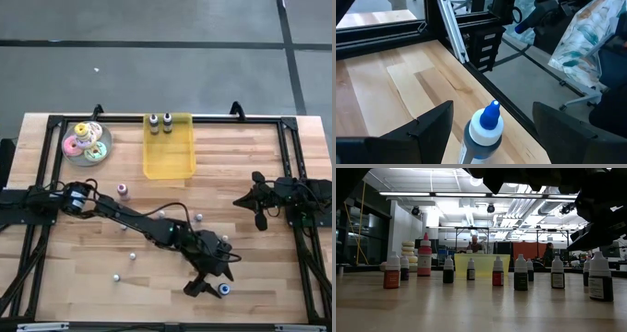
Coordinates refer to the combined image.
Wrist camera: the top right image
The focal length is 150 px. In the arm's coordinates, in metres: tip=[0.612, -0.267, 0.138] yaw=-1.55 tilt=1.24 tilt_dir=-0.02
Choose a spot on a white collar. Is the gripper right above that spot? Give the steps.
White collar: at (485, 136)
Spot straight below the gripper: (496, 109)
Error right in the image ≈ -0.005 m
Error up in the image ≈ -0.012 m
Image right, in the arm's axes = (cos(yaw), sin(yaw)) = (cos(-1.55), sin(-1.55)) = (0.021, -1.000)
Image up, in the arm's axes = (-sin(yaw), cos(yaw)) = (1.000, 0.021)
Move = error right · image right + error up · image up = -0.005 · (0.021, -1.000) + (-0.012) · (1.000, 0.021) = (-0.012, 0.005) m
Goal = tip + move = (0.612, -0.267) + (-0.012, 0.005) = (0.600, -0.262) m
Length of the move = √((-0.012)² + 0.005²) = 0.013 m
Lined up (within 0.02 m)? 0.013 < 0.02, so yes
